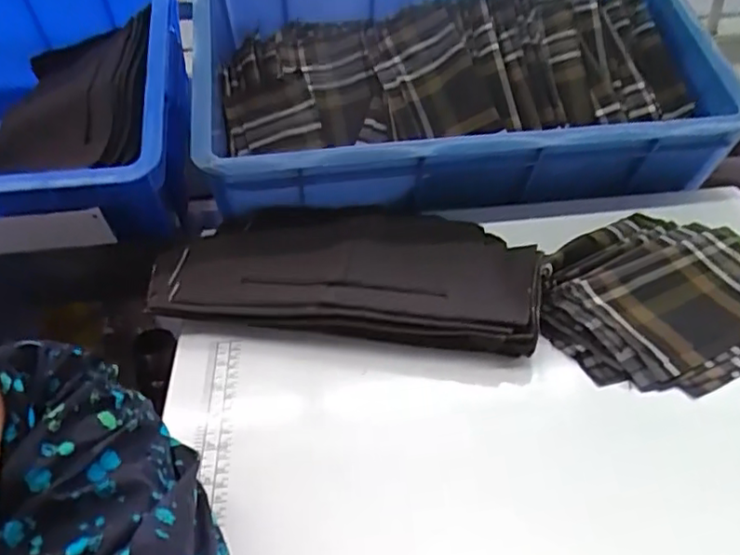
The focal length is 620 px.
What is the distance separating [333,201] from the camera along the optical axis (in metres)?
0.598

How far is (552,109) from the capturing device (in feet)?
2.027

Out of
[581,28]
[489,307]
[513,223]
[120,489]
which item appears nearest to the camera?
[120,489]

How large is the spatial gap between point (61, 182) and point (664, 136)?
0.536 meters

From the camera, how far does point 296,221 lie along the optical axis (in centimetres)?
56.0

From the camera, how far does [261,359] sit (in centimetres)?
44.0

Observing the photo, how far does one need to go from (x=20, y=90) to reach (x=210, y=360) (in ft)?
1.714

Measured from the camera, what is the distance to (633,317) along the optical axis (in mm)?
444

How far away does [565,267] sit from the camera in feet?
1.584

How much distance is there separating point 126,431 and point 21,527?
5.8cm

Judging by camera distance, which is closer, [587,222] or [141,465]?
[141,465]

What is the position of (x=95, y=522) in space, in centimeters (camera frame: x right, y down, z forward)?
(-11.3, 10.1, 25.4)

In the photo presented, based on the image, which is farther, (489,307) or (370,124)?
(370,124)

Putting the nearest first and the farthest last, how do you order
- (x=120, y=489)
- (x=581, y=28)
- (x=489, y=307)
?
(x=120, y=489)
(x=489, y=307)
(x=581, y=28)

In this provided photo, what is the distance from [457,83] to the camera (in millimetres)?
637

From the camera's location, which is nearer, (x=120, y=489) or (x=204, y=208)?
(x=120, y=489)

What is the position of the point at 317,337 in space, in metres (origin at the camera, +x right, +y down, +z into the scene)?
(-0.038, 0.044, 0.452)

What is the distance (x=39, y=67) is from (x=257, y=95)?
0.960 ft

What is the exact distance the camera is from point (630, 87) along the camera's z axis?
631 mm

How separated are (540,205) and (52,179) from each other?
0.439 metres

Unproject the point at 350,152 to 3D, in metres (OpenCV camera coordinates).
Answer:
(-0.017, -0.109, 0.541)

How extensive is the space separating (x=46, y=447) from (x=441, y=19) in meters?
0.570

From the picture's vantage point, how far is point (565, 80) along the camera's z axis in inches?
23.61
